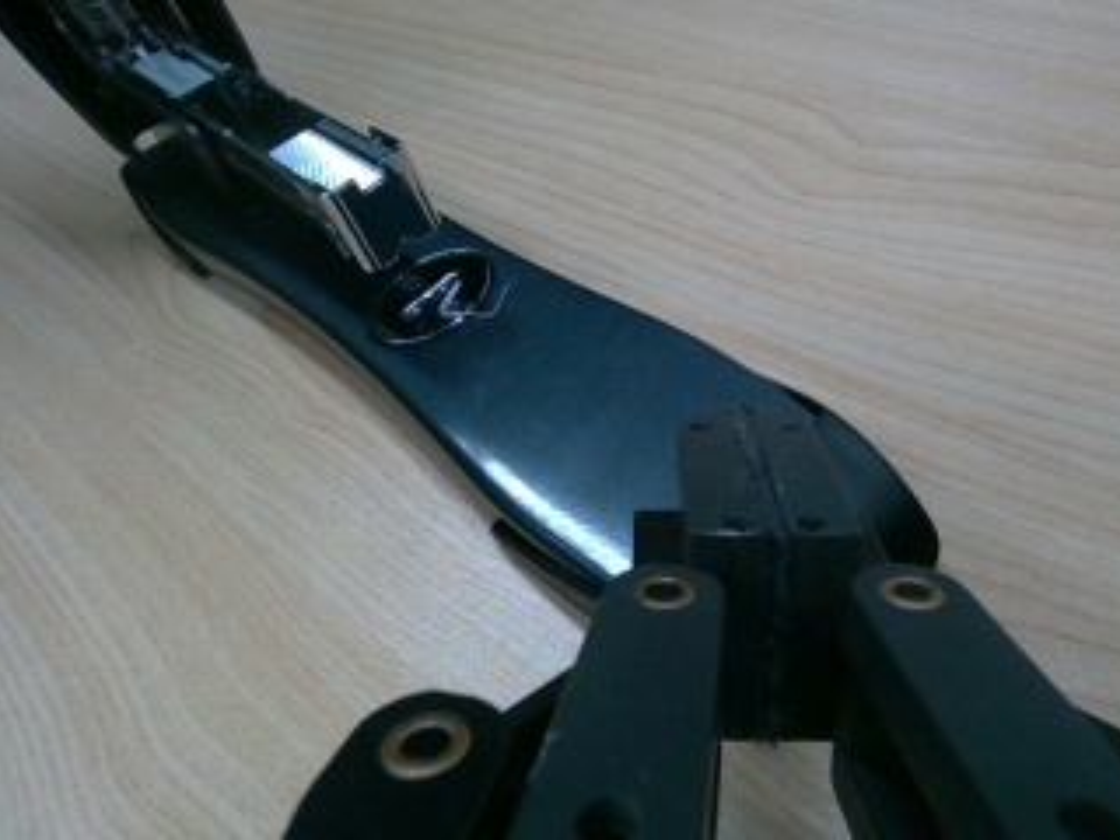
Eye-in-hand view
**Question:** If the metal staple magazine were knocked straight sideways toward the closer of the photo's left and right edges, which edge would it head for, left or right?
**Answer:** left

**Question:** If this picture were projected onto a screen, which side would the metal staple magazine be on for the audience in front: left or right?
**Answer:** left

